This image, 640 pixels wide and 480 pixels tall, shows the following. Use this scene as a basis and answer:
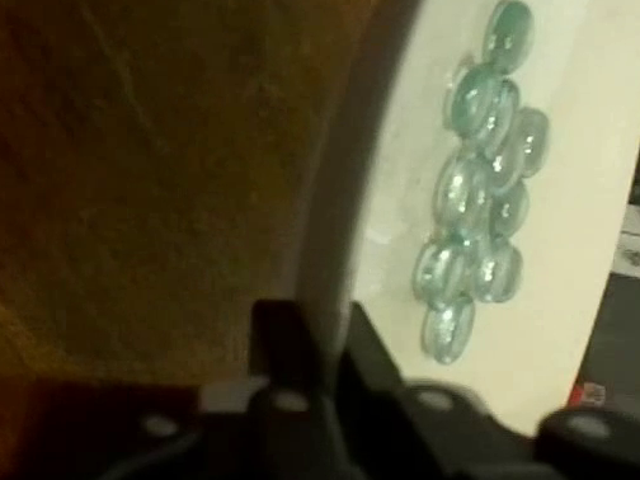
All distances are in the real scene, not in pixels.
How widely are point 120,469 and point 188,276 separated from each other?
0.240 m

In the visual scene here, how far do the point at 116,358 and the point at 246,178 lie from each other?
9.1 cm

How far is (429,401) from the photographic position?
0.133 metres

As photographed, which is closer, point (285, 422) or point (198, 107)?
point (285, 422)

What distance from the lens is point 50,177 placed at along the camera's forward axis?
0.273m

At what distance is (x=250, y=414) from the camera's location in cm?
12.6

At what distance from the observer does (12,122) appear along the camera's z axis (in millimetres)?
256

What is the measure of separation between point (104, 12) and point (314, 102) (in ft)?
0.436

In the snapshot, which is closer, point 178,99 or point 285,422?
point 285,422

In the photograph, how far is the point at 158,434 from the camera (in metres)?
0.115

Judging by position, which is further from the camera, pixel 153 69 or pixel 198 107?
pixel 198 107

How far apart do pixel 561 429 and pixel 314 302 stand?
4.7cm

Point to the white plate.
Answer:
(591, 183)

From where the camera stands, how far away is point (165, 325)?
13.37 inches

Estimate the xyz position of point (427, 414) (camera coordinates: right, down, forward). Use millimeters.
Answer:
(14, 23, 129)

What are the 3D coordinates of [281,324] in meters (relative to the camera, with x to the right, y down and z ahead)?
(-0.007, 0.014, 0.158)

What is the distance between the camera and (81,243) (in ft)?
0.955

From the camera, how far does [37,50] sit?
25.8 cm
